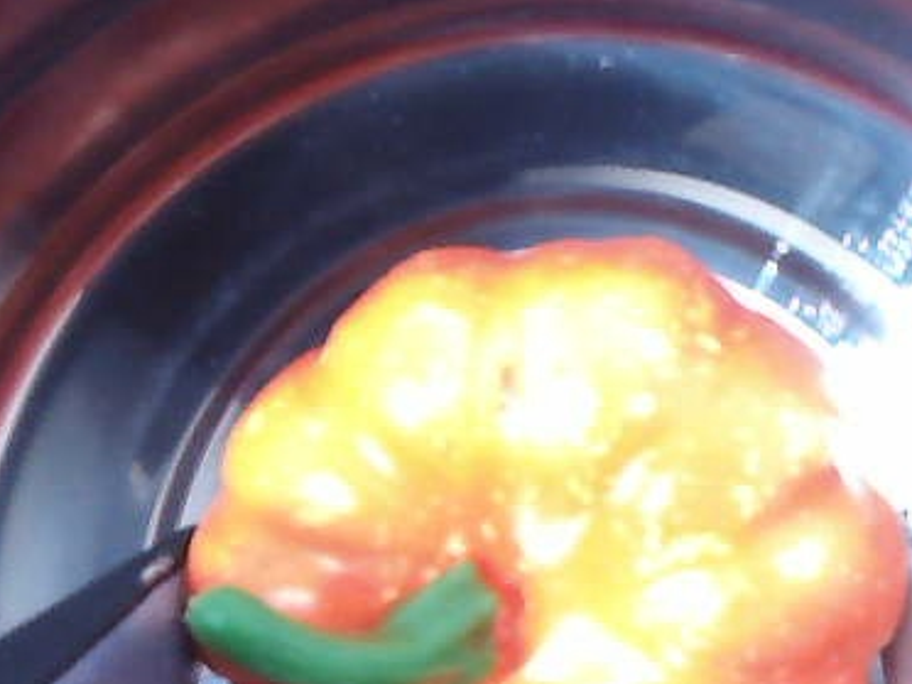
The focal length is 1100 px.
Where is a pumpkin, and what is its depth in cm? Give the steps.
Pixel: (550, 582)
Edges: (192, 588), (903, 588)
Apparent size = 903 - 192 = 711 px
Real size ≈ 7.2 cm
Distance from the camera = focal length · real size / apparent size = 1100 · 7.2 / 711 = 11.1 cm
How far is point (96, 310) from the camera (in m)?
0.169
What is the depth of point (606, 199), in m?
0.191
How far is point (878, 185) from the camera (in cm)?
17.5
